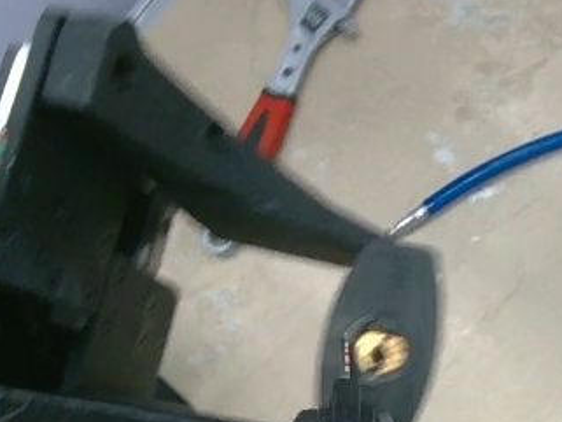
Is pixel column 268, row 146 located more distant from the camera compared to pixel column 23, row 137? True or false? true
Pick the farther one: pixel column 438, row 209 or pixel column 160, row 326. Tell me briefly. Pixel column 438, row 209 is farther.
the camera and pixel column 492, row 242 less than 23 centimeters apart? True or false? false
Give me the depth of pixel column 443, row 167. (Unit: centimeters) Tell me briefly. It's 54.6 centimeters away.
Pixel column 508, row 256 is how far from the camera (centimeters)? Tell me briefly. That's 50.7 centimeters.
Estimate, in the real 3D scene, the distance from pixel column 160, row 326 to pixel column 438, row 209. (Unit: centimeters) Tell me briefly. Looks like 33.3 centimeters.
